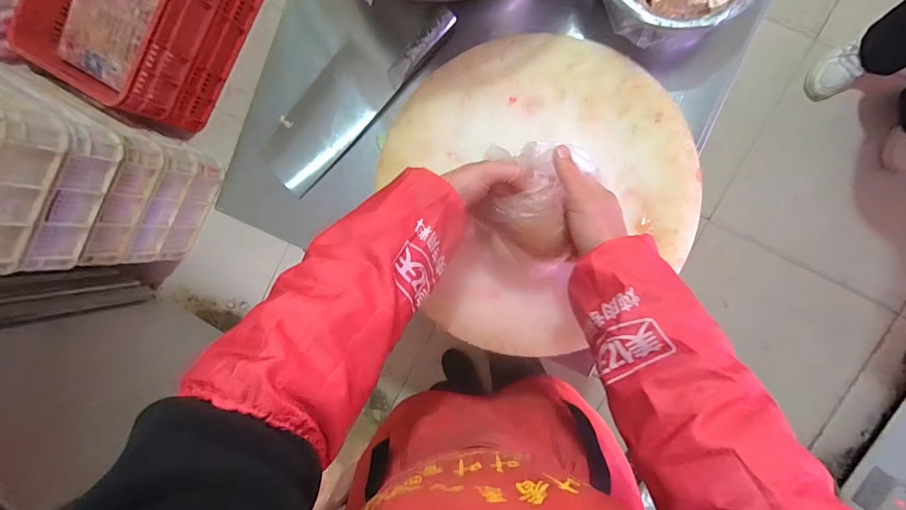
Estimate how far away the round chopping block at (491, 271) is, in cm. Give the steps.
Endpoints: (375, 189), (701, 189)
True size ≈ 41.6 cm
Size in the image = 701 - 375 = 326 px
Focal length ≈ 420 px
Distance from the camera = focal length * true size / size in the image = 420 * 41.6 / 326 = 53.6 cm
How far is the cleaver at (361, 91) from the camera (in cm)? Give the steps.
Endpoints: (446, 8), (288, 190)
True size ≈ 33.7 cm
Size in the image = sqrt((446 - 288)^2 + (190 - 8)^2) = 241 px
Distance from the camera = focal length * true size / size in the image = 420 * 33.7 / 241 = 58.7 cm
